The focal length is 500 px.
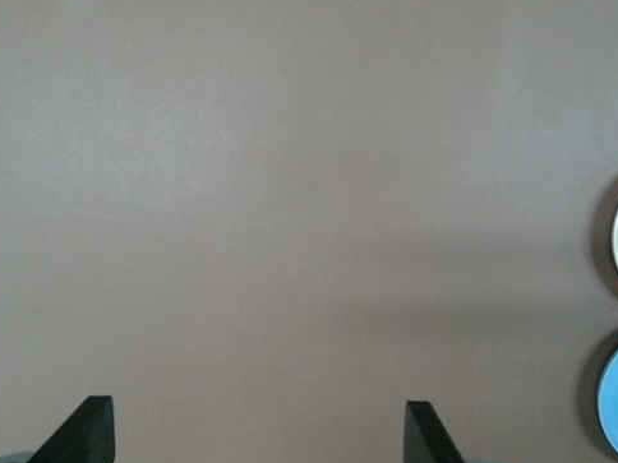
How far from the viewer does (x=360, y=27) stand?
57.0 cm

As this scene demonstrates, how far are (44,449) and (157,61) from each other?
52.7 cm

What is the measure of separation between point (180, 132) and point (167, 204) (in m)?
0.086

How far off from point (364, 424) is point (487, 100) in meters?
0.411

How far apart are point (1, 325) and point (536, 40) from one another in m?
0.716

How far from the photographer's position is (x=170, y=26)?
1.849 feet

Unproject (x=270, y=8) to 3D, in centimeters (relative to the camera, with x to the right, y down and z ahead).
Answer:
(-4.5, -25.6, 56.6)

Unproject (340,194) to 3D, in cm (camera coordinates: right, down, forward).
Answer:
(3.6, -4.3, 58.1)

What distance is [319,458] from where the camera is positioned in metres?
0.600

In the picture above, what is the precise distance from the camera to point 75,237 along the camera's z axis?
0.575 metres

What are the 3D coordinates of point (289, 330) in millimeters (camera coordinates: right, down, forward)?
(-24, 119, 589)

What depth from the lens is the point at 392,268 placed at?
0.588m

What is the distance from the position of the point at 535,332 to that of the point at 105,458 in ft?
1.857

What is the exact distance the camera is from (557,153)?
1.925 feet

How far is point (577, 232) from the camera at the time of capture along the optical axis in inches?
23.31

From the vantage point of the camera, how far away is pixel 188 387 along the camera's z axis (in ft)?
1.937

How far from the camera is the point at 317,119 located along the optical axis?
0.575 meters

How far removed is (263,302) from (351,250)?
0.121m
